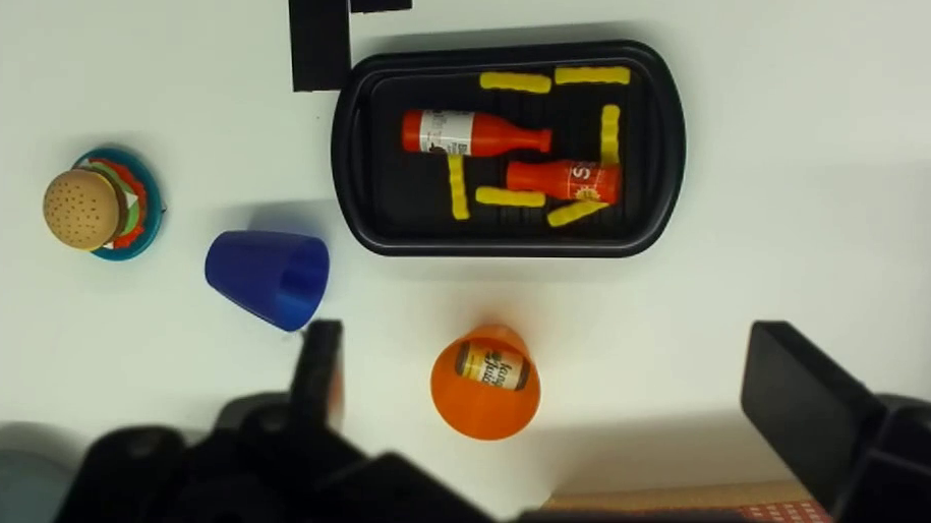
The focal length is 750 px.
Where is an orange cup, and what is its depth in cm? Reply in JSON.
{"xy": [483, 410], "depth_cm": 54.9}
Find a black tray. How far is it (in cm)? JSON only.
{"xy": [403, 197], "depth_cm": 59.9}
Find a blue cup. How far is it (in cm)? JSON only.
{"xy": [266, 278], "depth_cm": 56.6}
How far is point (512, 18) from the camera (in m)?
0.56
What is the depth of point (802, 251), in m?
0.54
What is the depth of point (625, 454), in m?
0.60
